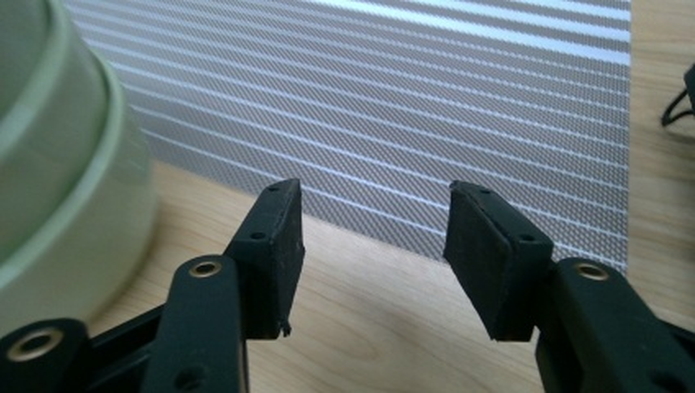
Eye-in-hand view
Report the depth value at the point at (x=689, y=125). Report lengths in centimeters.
17 cm
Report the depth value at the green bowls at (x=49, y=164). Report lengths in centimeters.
8 cm
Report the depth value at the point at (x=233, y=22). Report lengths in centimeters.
24 cm
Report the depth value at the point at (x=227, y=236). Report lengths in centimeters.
15 cm
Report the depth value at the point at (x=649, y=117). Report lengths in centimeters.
18 cm
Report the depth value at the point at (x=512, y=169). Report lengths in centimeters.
17 cm
